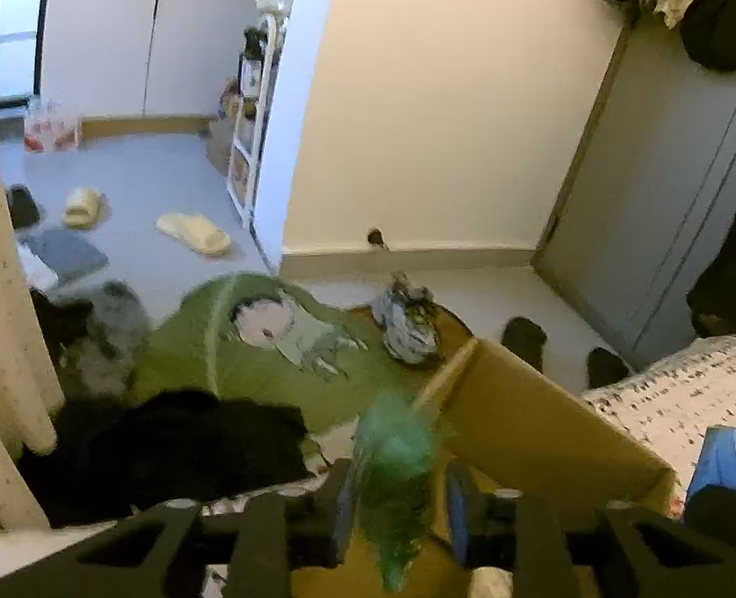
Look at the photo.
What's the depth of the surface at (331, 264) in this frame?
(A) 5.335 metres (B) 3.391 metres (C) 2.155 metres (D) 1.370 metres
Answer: D
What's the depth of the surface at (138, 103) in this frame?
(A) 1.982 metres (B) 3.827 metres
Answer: A
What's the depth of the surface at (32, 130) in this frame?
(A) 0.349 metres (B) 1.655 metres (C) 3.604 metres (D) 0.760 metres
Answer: B
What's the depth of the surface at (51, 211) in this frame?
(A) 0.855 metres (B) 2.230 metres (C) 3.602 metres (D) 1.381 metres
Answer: D
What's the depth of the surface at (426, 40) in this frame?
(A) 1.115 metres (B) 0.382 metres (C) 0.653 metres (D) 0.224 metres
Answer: A
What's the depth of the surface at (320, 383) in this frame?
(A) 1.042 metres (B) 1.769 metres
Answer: A
